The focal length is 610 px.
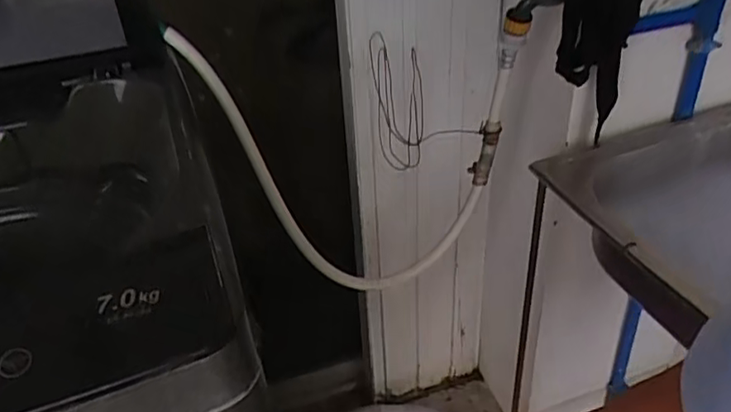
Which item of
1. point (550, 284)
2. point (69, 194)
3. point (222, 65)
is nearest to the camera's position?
point (69, 194)

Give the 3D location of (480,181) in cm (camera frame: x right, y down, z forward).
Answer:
(16.2, -3.4, 85.9)

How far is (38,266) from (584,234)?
0.779m

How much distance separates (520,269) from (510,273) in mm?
22

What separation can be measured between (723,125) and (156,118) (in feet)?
2.497

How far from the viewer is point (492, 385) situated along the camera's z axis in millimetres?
1430

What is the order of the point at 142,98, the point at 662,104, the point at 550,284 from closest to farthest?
the point at 142,98 → the point at 662,104 → the point at 550,284

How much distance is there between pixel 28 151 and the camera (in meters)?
0.672

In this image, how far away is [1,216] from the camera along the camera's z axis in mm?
705

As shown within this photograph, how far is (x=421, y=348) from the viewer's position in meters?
1.326

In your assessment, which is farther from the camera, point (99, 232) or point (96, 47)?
point (99, 232)

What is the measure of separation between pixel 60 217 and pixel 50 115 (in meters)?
0.127

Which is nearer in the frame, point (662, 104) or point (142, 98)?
point (142, 98)

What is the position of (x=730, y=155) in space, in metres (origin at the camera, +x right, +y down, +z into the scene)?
(0.506, -0.069, 0.850)

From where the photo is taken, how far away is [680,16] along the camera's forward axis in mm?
818

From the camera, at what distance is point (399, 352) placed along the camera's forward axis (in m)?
1.315

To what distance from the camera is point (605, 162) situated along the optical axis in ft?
2.606

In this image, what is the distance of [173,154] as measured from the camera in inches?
21.50

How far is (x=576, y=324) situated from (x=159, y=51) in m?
0.871

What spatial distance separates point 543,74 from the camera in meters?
0.868

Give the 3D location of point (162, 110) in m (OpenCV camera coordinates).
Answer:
(-0.200, -0.094, 0.603)

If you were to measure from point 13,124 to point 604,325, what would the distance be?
101.2 centimetres

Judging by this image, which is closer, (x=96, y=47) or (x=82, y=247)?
(x=96, y=47)
